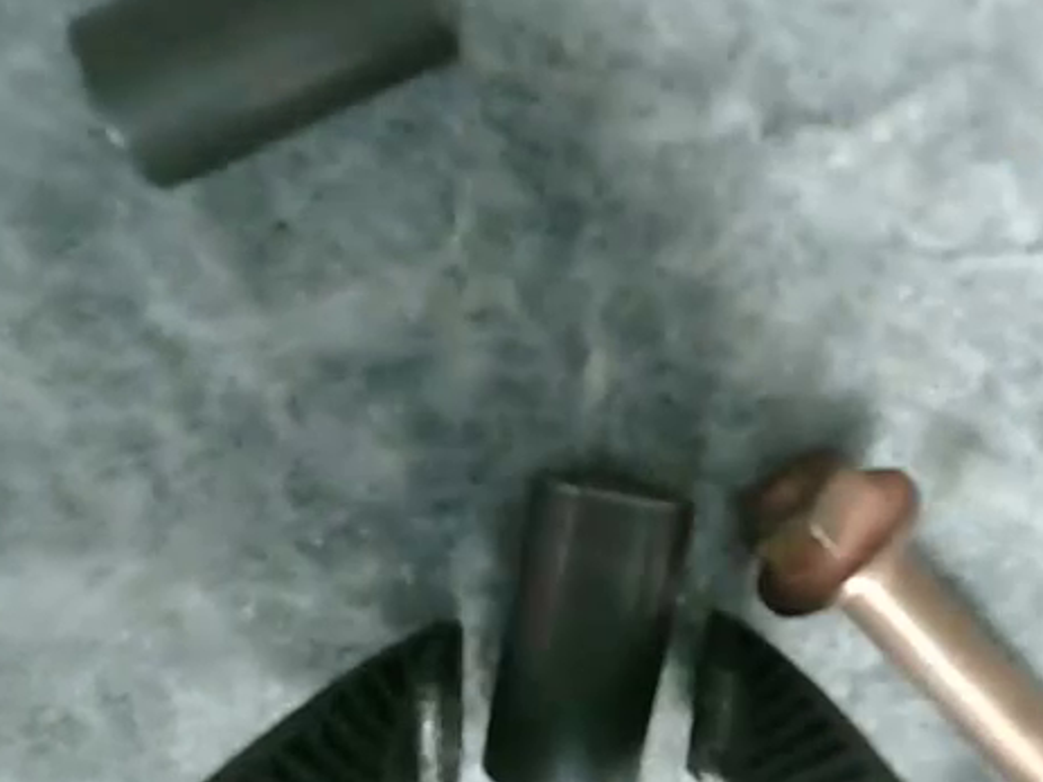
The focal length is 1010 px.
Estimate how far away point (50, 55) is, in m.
0.119
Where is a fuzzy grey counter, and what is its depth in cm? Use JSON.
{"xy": [21, 512], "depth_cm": 13.1}
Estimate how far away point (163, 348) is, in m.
0.127
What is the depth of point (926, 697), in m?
0.134
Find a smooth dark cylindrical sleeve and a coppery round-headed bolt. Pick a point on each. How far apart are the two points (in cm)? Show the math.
Smooth dark cylindrical sleeve: pixel (586, 602), depth: about 12.2 cm
Coppery round-headed bolt: pixel (954, 690), depth: about 13.1 cm
Offset in the image plane: about 4.9 cm
Depth offset = 13.1 - 12.2 = 0.9 cm
Distance = sqrt(offset in the image plane^2 + depth offset^2) = sqrt(4.9^2 + 0.9^2) = 5.0 cm
